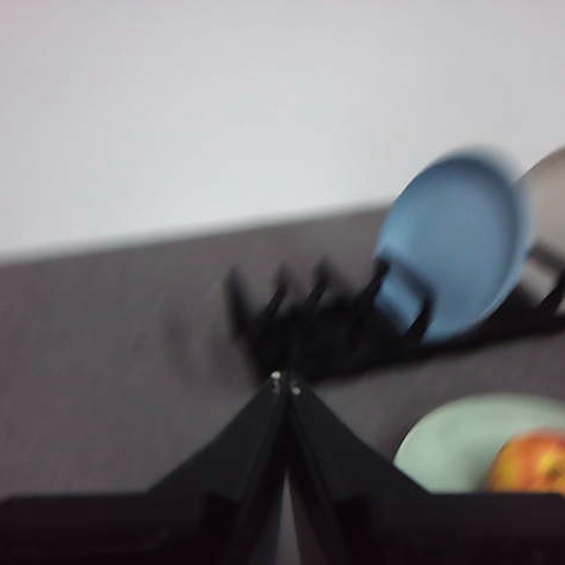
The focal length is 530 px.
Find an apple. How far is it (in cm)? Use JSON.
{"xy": [542, 459], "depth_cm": 32.8}
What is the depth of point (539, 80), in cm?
88.3
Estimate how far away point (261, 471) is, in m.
0.090
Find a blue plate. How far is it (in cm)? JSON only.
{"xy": [456, 230], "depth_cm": 54.3}
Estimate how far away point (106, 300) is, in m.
0.650
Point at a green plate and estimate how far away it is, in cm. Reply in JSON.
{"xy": [450, 447], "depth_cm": 42.0}
